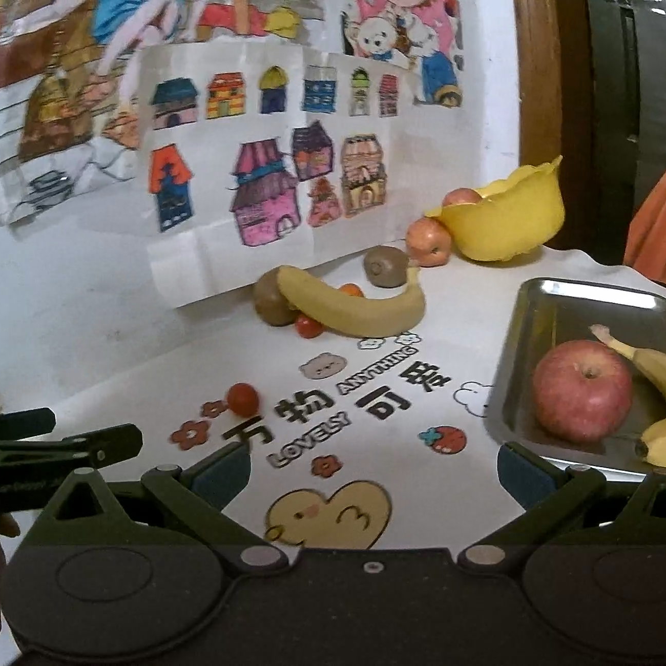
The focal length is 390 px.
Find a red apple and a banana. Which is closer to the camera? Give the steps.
Red apple: pixel (581, 382), depth ≈ 21.0 cm
Banana: pixel (353, 315), depth ≈ 34.4 cm
Depths: 21.0 < 34.4
Closer to the camera: red apple
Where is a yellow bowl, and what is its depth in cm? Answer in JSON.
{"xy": [521, 211], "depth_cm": 42.6}
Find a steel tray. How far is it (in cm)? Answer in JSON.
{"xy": [555, 311], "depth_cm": 39.6}
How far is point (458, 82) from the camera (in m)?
0.502
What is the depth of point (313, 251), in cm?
42.7
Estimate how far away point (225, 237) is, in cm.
35.4
